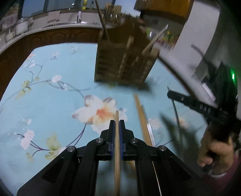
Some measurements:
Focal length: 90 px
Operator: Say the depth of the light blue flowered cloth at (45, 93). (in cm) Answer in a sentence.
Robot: Along the camera's viewing axis, the light blue flowered cloth at (45, 93) is 18.3 cm out.
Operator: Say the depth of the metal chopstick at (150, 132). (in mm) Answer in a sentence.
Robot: The z-distance from the camera to the metal chopstick at (150, 132) is 190 mm.
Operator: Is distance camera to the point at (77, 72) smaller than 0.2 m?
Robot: nope
